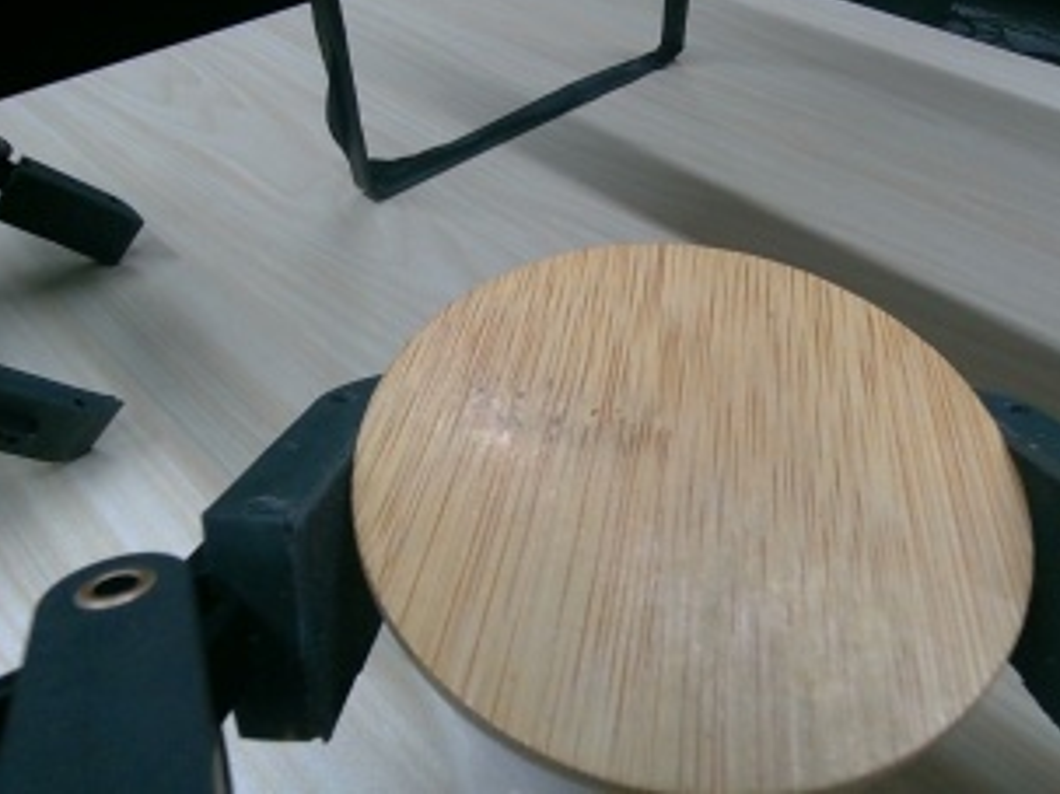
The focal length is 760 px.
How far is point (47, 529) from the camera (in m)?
0.20
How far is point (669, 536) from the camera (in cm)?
7.1
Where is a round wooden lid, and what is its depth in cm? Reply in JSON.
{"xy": [687, 505], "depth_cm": 7.4}
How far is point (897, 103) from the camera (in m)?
0.39
